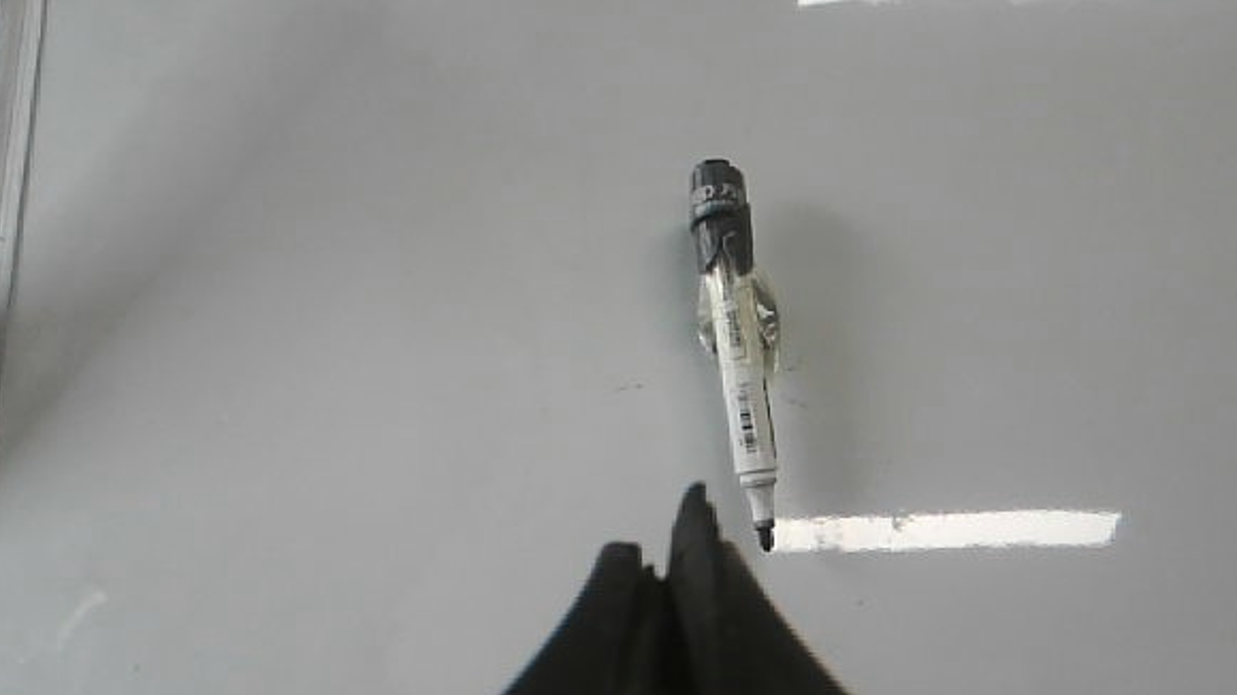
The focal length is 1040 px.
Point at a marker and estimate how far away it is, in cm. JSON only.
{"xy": [721, 216], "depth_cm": 35.5}
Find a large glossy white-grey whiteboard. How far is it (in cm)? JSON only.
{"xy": [357, 361], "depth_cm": 38.1}
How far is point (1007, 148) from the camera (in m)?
0.391
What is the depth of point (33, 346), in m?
0.386
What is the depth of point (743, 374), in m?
0.348
